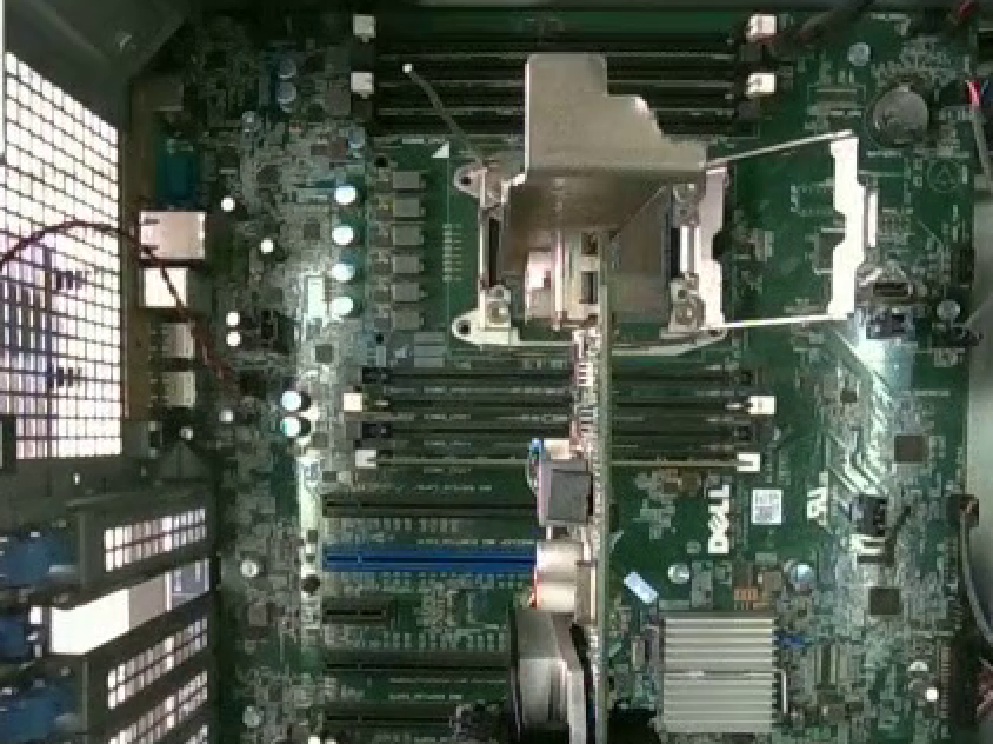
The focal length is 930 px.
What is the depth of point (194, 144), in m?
0.35
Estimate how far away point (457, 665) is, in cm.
35.5
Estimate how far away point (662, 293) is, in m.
0.34
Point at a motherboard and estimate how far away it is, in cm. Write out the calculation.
Pixel: (631, 387)
Endpoints: (187, 416), (965, 416)
Span in pixels = 965 − 187 = 778 px
True span ≈ 29.4 cm
Distance from the camera = focal length × true span ÷ span in pixels = 930 × 29.4 ÷ 778 = 35.1 cm
